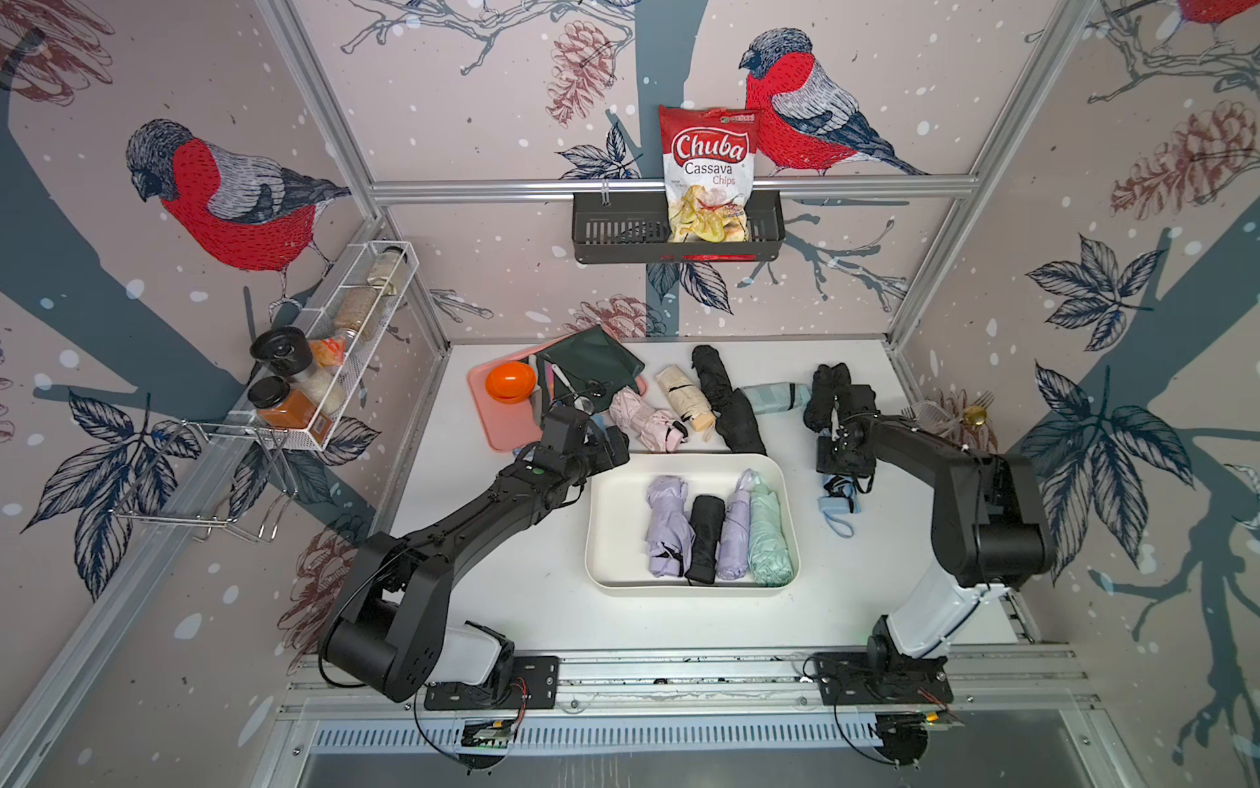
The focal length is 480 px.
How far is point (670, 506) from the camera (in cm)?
88.6
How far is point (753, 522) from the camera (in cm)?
86.3
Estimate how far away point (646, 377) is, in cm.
115.2
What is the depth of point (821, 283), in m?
1.186
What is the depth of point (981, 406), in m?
0.906
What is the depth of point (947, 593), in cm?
54.3
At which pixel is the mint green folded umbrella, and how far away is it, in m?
(770, 563), 0.801 m
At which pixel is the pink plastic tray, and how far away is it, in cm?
(504, 425), 107.1 cm
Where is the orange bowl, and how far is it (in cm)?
(510, 383), 109.7 cm
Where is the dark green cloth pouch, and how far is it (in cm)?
(592, 356), 119.6 cm
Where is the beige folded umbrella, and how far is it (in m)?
(682, 396), 1.070 m
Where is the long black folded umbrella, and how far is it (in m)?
(736, 425), 1.010 m
